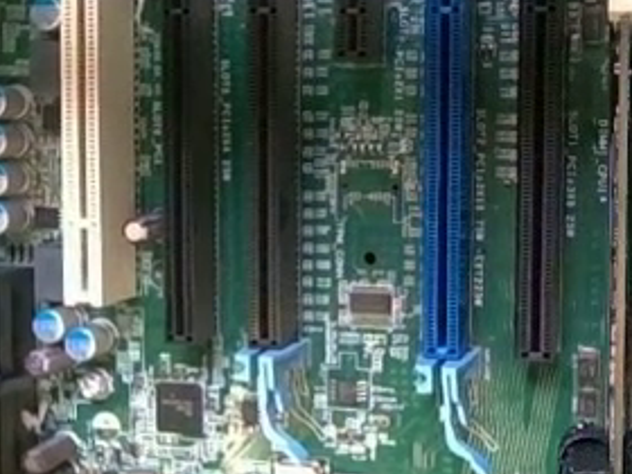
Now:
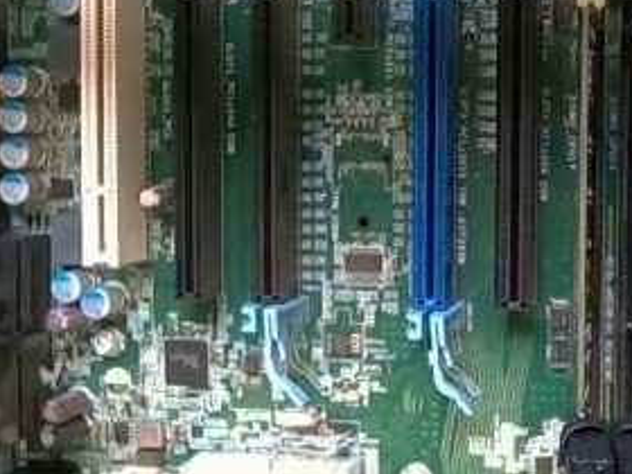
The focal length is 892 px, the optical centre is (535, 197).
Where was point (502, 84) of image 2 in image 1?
[523, 107]
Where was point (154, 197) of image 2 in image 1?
[141, 230]
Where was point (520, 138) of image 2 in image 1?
[543, 167]
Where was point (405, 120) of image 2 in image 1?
[415, 146]
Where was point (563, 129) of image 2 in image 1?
[592, 158]
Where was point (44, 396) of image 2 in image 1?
[26, 443]
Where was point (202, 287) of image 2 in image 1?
[193, 329]
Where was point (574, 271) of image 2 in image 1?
[603, 317]
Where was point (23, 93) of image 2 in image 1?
[3, 115]
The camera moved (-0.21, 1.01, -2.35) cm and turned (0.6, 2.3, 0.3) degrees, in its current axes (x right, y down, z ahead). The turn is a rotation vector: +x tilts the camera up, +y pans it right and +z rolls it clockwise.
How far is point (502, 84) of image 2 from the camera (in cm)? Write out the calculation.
In image 1: (523, 107)
Lens distortion: small
Without the rotation = (523, 107) rotated by (-0.6, -2.3, -0.3) degrees = (487, 116)
Disparity in y = 116 - 84 = 32 px
Pixels from centre = 116 - 197 = -81 px
Depth = (focal length × move down - pixels from centre × move ahead) / disparity = (892 × 1.01 - (-81) × (-2.35)) / 32 = (900.92 - 190.35) / 32 = 710.57 / 32 = 22.2 cm
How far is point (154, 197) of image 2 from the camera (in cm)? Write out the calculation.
In image 1: (141, 230)
Lens distortion: small
Without the rotation = (141, 230) rotated by (-0.6, -2.3, -0.3) degrees = (97, 242)
Disparity in x = 97 - 154 = -57 px
Pixels from centre = 97 - 535 = -438 px
Depth = (focal length × move right - pixels from centre × move ahead) / disparity = (892 × (-0.21) - (-438) × (-2.35)) / (-57) = (-187.32 - 1029.3) / (-57) = -1216.62 / (-57) = 21.3 cm
